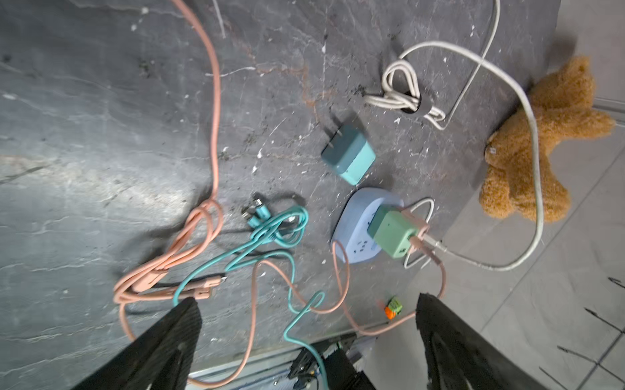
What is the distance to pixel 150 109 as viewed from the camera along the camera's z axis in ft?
0.420

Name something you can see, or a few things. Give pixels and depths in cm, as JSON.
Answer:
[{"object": "small white tag", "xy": [491, 150], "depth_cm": 48.3}, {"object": "bear", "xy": [567, 112], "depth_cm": 39.7}, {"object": "green charger", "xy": [390, 230], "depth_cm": 26.3}]

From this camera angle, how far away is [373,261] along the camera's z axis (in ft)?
1.420

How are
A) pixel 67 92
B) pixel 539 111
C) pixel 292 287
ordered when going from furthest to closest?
pixel 539 111 → pixel 292 287 → pixel 67 92

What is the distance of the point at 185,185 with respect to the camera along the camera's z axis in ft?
0.528

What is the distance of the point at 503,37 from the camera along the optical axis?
12.85 inches

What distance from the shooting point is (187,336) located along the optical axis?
0.087 metres

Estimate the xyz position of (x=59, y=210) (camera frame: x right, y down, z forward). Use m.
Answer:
(-0.145, 0.008, 0.126)

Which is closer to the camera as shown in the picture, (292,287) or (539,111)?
(292,287)

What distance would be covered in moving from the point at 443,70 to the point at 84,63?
0.334 meters

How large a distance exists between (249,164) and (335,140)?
85 millimetres

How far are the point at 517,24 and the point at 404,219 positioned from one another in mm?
346

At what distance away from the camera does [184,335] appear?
0.085 m

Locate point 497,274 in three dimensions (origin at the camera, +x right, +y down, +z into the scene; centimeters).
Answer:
(48.4, 19.5, 60.5)

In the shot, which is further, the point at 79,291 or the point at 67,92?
the point at 79,291

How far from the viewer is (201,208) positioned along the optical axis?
16.4 cm

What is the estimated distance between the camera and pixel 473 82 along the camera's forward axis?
0.337 metres

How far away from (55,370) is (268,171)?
0.692 ft
